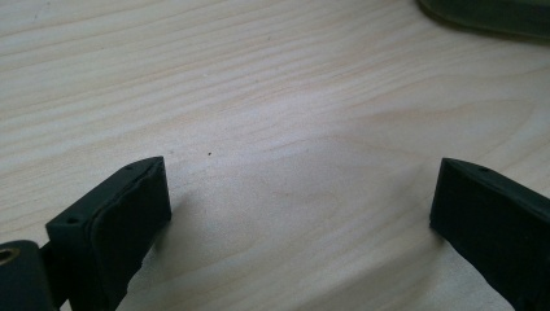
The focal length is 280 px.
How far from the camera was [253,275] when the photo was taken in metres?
0.089

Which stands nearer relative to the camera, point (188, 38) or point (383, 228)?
point (383, 228)

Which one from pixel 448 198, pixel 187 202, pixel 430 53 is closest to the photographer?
pixel 448 198

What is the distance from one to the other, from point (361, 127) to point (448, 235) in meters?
0.050

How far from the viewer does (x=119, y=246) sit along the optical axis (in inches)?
2.57

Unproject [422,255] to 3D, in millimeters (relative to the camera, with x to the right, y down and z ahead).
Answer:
(48, 33, 92)

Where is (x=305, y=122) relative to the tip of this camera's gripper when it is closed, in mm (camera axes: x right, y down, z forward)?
(3, -21, 2)

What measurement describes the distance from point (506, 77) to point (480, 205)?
0.302 ft

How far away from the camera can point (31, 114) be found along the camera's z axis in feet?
0.386

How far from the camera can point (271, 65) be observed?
0.129m

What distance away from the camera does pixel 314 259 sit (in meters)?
0.091

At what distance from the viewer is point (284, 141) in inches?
4.37

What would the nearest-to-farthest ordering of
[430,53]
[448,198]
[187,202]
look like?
[448,198], [187,202], [430,53]

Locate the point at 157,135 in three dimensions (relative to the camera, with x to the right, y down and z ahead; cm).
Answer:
(-4.7, -0.8, 11.3)

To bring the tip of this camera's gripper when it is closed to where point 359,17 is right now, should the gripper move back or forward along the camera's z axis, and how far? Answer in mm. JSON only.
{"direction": "forward", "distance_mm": 31}

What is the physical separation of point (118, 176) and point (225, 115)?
0.171 feet

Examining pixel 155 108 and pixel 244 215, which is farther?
pixel 155 108

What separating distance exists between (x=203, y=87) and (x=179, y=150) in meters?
0.032

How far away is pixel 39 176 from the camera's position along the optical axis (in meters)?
0.105

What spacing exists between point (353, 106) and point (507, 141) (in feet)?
0.203

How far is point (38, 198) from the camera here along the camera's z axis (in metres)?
0.101

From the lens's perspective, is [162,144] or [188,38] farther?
[188,38]

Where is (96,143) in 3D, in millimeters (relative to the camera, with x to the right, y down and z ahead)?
(-71, -5, 111)

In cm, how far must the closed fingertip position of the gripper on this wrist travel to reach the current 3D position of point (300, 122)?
2.1

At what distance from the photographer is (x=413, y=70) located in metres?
0.128

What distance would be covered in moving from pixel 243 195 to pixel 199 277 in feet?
0.100

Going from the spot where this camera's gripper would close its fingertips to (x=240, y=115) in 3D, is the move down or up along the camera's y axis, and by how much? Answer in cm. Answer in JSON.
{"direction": "up", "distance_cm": 2.4}
